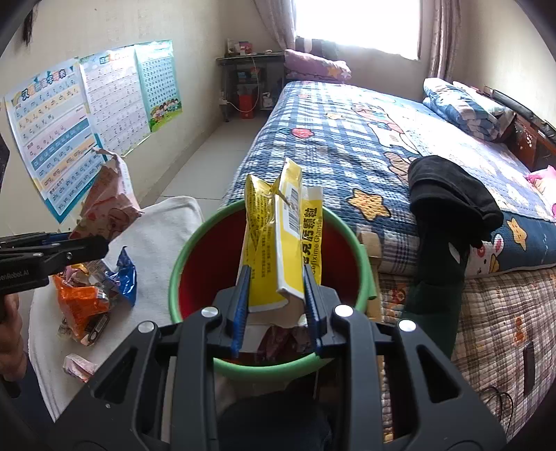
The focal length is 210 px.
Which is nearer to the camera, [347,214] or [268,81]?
[347,214]

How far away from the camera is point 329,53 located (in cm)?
172.5

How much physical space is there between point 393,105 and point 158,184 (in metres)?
1.64

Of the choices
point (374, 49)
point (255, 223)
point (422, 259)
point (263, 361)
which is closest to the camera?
point (255, 223)

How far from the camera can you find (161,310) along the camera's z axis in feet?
0.97

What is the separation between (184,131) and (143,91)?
0.55m

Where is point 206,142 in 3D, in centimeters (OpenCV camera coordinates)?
(-62.5, -67.0, 174.8)

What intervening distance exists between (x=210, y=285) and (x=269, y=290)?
0.836 feet

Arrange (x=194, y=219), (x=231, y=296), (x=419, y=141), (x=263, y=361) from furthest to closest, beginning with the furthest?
(x=419, y=141), (x=194, y=219), (x=263, y=361), (x=231, y=296)

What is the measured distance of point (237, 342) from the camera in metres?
0.07

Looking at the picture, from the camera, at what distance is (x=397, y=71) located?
5.593 feet

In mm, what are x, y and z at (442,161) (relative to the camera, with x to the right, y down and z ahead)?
(391, -132, 379)

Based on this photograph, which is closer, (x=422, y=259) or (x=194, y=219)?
(x=422, y=259)

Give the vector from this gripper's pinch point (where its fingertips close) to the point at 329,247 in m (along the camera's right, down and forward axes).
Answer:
(0.077, 0.007, 0.177)

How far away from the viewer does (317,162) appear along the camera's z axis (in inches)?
21.01

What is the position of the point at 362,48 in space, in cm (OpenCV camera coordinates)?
(93.7, -184.8, 163.8)

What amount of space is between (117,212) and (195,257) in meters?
0.17

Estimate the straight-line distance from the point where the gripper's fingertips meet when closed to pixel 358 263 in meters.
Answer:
0.14

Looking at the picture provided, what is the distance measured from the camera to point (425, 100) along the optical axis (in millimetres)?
1362

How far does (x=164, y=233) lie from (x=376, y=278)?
408 mm

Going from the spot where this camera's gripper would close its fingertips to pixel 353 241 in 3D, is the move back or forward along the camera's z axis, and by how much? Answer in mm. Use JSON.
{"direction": "forward", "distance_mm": 116}

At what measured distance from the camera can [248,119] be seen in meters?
2.12

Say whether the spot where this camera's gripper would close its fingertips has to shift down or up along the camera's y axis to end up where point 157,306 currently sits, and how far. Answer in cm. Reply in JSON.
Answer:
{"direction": "down", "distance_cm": 11.4}

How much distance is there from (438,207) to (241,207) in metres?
0.35

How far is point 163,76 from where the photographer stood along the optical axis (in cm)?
100.9

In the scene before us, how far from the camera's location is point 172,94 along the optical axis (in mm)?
1165

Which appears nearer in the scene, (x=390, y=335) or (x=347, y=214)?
(x=390, y=335)
